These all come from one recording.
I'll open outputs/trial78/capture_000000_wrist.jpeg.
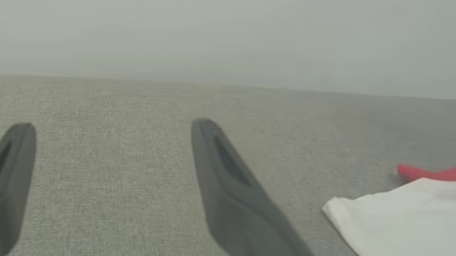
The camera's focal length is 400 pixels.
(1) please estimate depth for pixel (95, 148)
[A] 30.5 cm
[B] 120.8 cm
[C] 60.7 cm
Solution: [A]
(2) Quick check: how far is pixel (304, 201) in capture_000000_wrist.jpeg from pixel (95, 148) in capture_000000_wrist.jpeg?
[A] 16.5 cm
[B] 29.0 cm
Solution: [A]
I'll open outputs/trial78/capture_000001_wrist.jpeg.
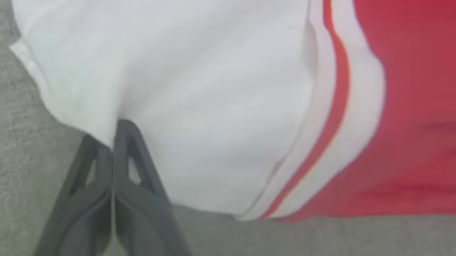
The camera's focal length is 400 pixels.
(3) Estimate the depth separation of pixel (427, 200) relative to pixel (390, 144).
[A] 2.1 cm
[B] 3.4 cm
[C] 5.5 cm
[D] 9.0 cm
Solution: [A]
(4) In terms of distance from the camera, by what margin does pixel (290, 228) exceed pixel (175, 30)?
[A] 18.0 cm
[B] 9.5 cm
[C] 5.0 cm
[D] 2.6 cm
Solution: [D]
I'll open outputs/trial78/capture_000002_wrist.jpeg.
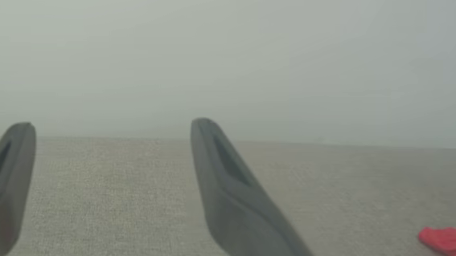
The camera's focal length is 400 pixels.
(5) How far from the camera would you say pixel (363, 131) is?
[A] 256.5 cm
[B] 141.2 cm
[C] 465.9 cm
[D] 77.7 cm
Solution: [D]
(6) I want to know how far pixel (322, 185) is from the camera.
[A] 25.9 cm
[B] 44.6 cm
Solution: [B]
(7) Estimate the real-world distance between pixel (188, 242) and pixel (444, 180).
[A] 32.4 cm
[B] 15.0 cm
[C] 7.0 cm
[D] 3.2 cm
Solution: [A]
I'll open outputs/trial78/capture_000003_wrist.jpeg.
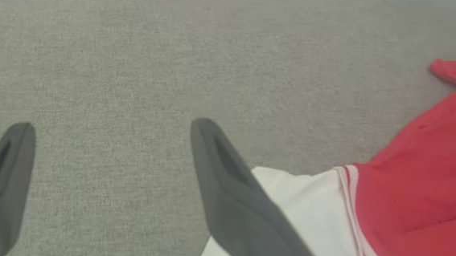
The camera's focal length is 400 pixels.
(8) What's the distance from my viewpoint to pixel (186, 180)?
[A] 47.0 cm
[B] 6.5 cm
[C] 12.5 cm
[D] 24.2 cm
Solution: [D]
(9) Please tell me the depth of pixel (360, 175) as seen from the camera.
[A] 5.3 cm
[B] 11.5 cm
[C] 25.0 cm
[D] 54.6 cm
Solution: [C]
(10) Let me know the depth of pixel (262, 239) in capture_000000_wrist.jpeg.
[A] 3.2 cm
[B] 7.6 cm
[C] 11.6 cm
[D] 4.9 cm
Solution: [B]
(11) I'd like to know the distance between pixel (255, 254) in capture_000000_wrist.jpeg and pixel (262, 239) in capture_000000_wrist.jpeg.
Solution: 0.3 cm
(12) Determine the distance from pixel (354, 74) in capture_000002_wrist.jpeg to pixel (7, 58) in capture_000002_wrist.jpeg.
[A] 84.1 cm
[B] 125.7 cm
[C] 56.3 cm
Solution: [C]
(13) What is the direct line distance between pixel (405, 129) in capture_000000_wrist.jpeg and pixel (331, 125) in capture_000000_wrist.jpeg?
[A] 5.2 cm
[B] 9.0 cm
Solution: [B]
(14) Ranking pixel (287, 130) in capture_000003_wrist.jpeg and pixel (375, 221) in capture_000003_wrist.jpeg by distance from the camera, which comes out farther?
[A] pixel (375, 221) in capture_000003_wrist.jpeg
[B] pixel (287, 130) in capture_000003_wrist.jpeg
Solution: [B]
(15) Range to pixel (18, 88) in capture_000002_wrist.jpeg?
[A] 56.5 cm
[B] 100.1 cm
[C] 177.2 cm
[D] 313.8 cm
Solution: [A]
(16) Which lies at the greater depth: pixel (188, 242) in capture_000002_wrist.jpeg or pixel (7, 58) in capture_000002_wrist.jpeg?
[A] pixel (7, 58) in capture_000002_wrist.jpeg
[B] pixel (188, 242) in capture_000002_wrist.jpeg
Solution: [A]
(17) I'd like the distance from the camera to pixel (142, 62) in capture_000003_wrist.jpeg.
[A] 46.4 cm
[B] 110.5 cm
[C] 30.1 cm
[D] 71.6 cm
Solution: [C]
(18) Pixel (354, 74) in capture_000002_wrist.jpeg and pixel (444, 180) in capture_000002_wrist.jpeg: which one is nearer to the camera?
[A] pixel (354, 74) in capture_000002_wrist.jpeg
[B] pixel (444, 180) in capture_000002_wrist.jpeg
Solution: [B]
